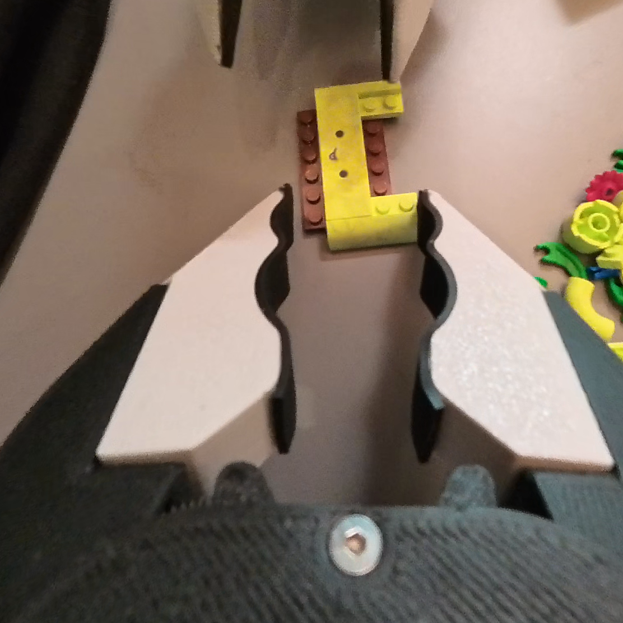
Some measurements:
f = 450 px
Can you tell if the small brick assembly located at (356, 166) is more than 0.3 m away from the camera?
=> No.
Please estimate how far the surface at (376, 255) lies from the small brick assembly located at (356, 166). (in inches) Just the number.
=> 1.3
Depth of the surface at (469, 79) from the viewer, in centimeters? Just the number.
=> 15.8
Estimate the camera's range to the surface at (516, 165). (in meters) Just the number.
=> 0.151
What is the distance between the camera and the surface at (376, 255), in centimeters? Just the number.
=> 15.5
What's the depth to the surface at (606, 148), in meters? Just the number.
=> 0.146
